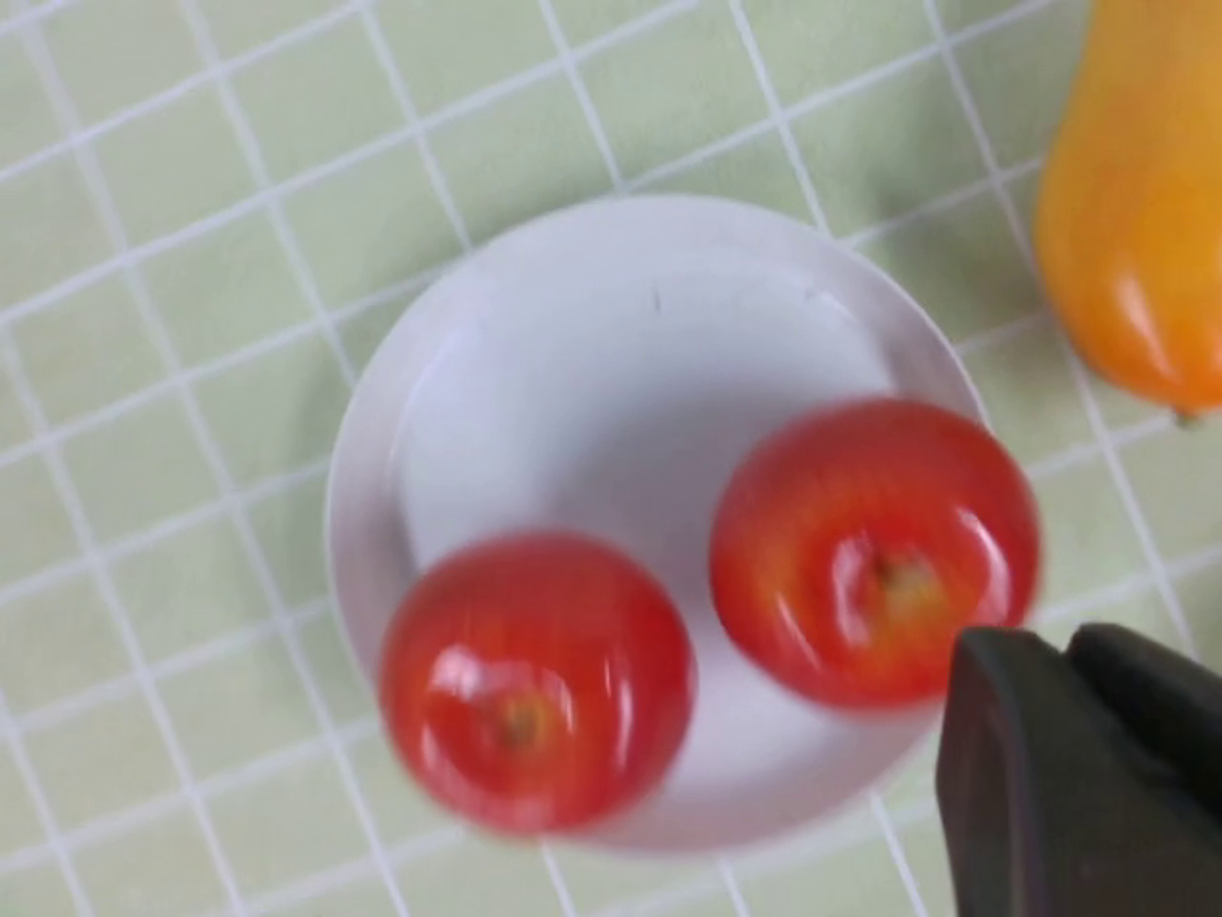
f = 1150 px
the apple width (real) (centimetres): 7.6
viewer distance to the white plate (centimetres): 33.8
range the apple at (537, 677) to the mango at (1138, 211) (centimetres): 17.6
